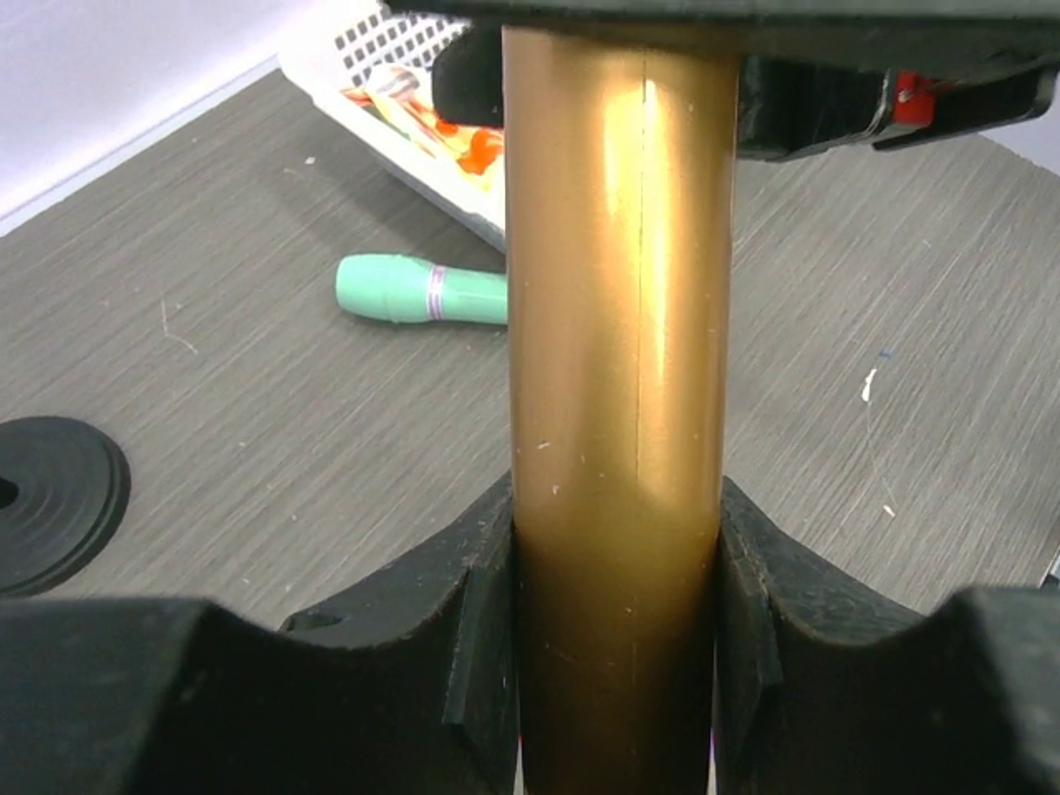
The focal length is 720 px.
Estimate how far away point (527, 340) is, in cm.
10.1
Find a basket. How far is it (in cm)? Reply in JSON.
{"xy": [361, 37], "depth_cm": 50.0}
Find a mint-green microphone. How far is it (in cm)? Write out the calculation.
Location: (396, 289)
Endpoints: (420, 321), (423, 260)
Span in the image = √((423 - 420)² + (321 - 260)²) = 61 px
Actual span ≈ 3.9 cm
Distance from the camera = focal length · actual span / span in the image = 720 · 3.9 / 61 = 46.0 cm
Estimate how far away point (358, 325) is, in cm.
48.8
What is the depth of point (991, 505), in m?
0.448
